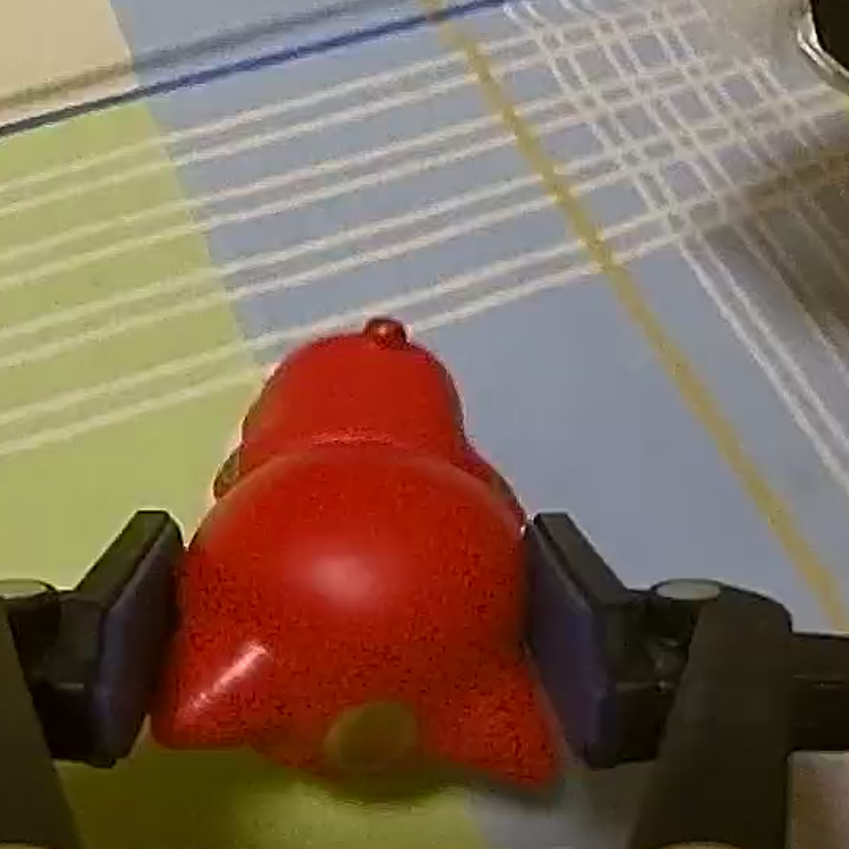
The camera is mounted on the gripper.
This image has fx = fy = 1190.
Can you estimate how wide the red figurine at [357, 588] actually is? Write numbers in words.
thirty-eight millimetres
